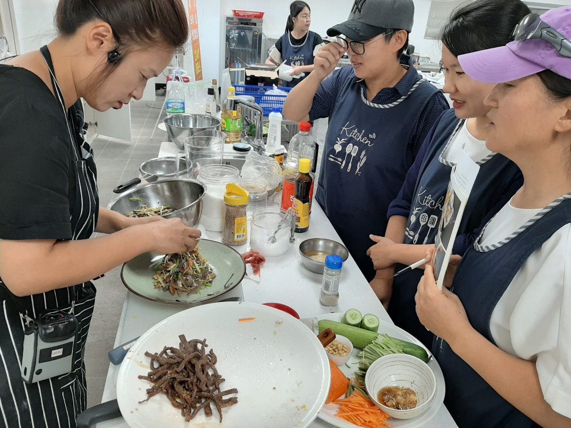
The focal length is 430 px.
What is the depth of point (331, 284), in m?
1.00
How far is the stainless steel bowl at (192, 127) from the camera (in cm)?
207.2
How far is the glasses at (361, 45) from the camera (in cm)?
150.6
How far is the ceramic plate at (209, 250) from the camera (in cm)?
104.0
